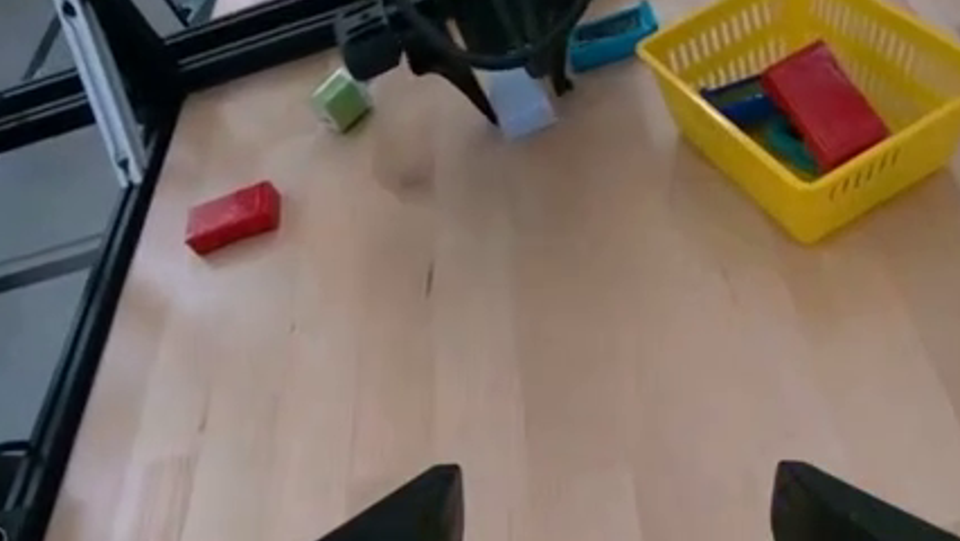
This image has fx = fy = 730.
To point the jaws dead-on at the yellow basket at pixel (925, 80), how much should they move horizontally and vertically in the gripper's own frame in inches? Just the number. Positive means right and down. [+6.9, -2.6]
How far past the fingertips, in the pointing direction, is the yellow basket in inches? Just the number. 12.0
